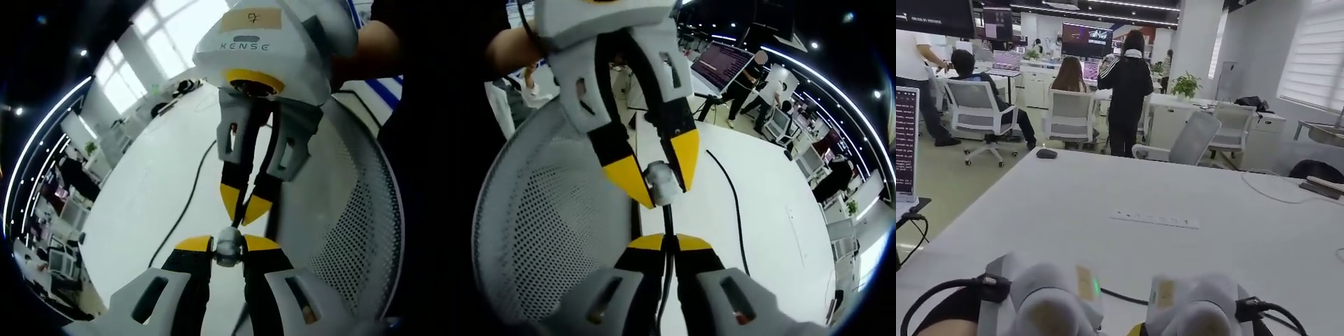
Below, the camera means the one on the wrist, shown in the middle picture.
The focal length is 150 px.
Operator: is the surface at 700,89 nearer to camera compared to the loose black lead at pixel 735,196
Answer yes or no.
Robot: No
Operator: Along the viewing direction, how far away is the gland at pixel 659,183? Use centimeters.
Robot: 9.9 cm
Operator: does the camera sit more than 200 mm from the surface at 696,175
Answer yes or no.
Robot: Yes
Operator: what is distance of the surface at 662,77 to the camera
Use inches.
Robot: 3.0 in
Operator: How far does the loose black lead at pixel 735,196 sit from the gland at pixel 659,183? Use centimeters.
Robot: 37.1 cm
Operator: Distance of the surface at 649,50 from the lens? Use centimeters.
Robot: 6.8 cm
